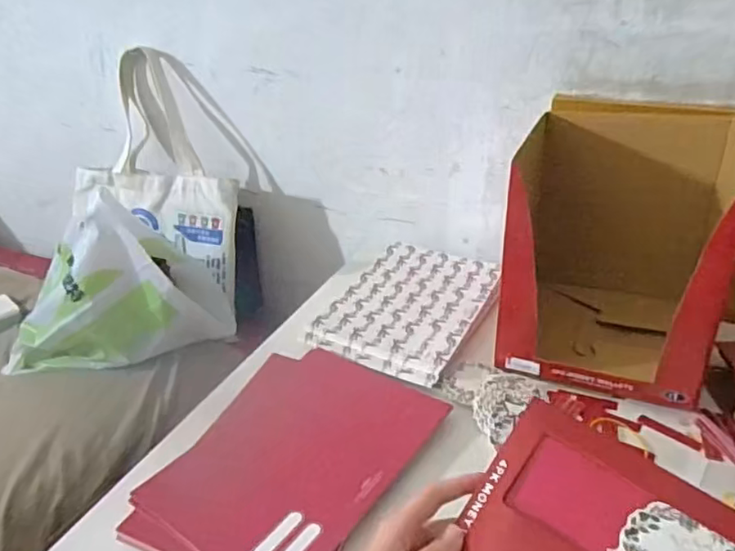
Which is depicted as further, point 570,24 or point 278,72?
point 278,72

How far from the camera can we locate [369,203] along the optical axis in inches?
36.68

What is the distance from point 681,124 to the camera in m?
0.702

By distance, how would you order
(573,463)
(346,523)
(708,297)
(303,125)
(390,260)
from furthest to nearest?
(303,125) > (390,260) > (708,297) > (346,523) > (573,463)

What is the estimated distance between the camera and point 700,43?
27.38 inches

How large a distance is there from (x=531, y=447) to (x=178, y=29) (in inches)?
34.99

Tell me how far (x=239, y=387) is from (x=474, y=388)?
25.7 centimetres

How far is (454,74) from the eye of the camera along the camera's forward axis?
32.40 inches

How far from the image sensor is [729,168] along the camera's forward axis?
68.9 centimetres

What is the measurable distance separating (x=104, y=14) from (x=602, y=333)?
95.9 cm

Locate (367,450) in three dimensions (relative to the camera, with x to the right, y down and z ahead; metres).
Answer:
(0.000, 0.161, 0.541)

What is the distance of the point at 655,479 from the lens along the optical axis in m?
0.380

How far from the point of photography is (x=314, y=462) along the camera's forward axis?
0.525 metres

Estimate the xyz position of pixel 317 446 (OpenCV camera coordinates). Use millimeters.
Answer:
(-47, 159, 542)

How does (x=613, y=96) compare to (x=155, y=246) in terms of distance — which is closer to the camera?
(x=613, y=96)

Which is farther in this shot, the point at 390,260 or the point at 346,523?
the point at 390,260

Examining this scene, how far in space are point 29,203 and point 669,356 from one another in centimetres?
118.5

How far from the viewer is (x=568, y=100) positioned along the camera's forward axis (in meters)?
0.747

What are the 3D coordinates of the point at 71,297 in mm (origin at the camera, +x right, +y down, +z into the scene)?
(-412, 31, 795)

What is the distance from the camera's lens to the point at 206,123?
986 mm

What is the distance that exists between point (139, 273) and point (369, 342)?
0.344 meters

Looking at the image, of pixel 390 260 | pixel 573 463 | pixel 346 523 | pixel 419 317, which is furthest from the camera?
pixel 390 260

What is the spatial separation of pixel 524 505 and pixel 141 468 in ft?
1.173
